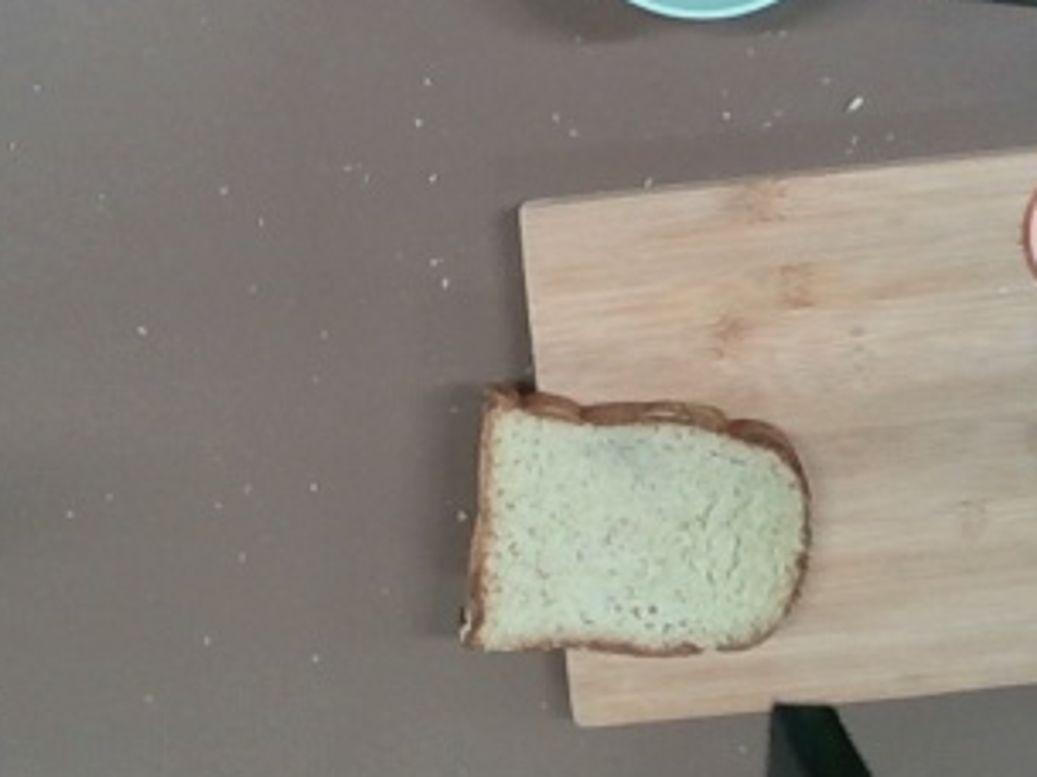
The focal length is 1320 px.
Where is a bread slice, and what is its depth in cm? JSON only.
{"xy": [643, 523], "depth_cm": 55.4}
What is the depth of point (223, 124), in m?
0.551
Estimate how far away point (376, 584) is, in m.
0.597
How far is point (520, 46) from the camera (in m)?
0.543
